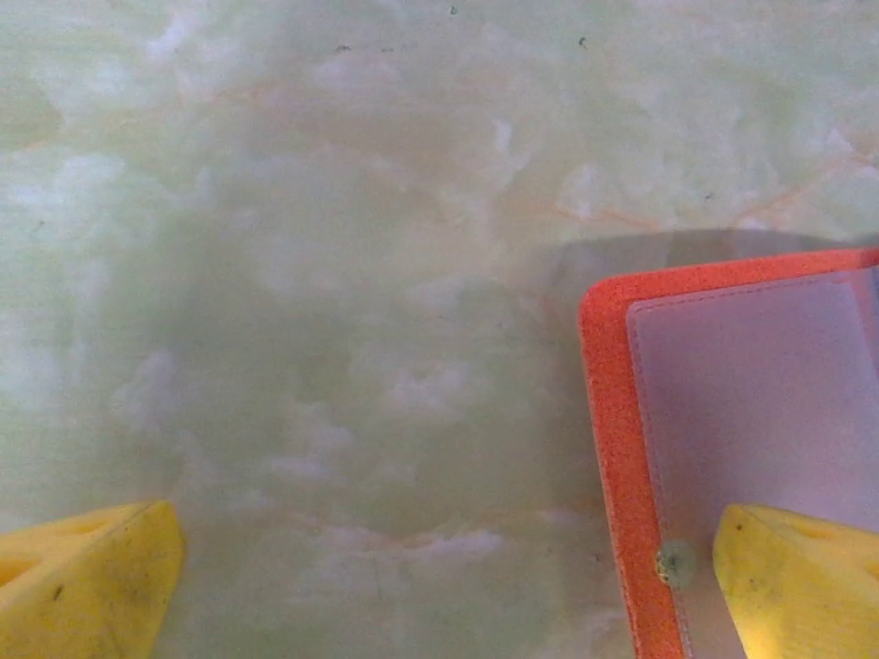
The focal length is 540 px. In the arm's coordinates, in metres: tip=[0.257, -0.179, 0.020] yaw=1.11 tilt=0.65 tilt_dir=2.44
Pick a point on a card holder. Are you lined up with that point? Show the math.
Card holder: pixel (758, 383)
Where the gripper would land if it went straight down: (437, 488)
Error right in the picture ≈ 0.062 m
Error up in the picture ≈ 0.021 m
Picture right, in the arm's axes = (cos(yaw), sin(yaw)) = (cos(1.11), sin(1.11)) = (0.445, 0.896)
Picture up, in the arm's axes = (-sin(yaw), cos(yaw)) = (-0.896, 0.445)
Move = error right × picture right + error up × picture up = 0.062 × (0.445, 0.896) + 0.021 × (-0.896, 0.445) = (0.009, 0.065) m
New position = tip + move = (0.257, -0.179) + (0.009, 0.065) = (0.266, -0.114) m
Length of the move = √(0.009² + 0.065²) = 0.066 m
Lined up (within 0.02 m)? 0.066 ≥ 0.02, so no
